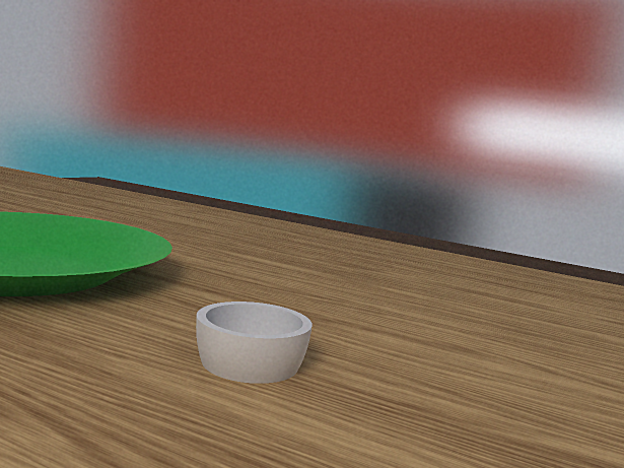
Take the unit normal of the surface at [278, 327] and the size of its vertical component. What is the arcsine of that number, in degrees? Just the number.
8

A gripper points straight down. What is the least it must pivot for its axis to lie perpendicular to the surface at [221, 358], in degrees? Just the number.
78

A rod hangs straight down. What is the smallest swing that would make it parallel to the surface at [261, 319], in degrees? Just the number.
6

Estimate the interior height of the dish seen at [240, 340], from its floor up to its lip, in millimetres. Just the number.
18

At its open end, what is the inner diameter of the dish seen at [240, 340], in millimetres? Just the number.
45

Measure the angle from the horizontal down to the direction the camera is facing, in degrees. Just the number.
10

